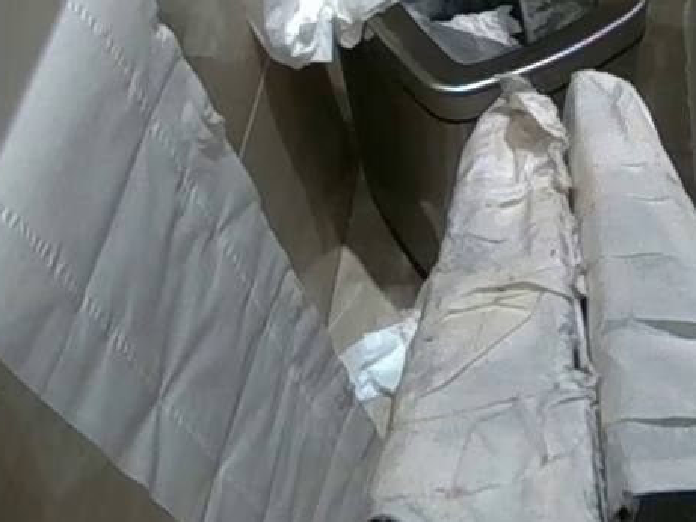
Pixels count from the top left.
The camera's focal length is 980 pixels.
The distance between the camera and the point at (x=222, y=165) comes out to 304 mm.
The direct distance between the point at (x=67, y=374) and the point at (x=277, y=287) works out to 128 mm.
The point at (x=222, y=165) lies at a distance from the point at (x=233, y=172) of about 8 mm.
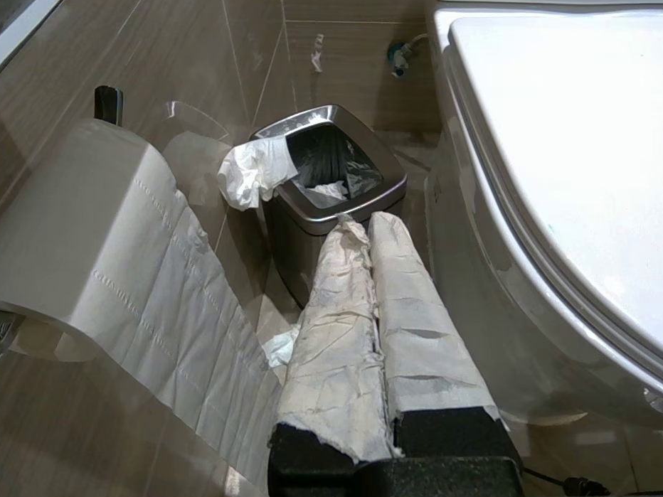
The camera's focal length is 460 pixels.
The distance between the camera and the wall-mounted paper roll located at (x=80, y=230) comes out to 197 mm.
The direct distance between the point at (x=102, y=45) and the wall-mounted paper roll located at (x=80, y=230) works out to 205 mm.
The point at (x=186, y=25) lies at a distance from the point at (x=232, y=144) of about 206 mm.
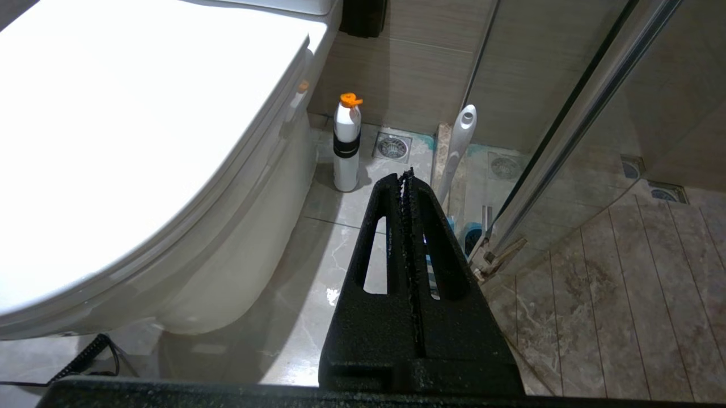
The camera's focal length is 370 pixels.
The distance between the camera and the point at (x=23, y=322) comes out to 299 mm.
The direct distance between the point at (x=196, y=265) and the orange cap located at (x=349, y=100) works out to 436 mm.
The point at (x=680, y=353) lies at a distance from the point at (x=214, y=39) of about 1050 mm.
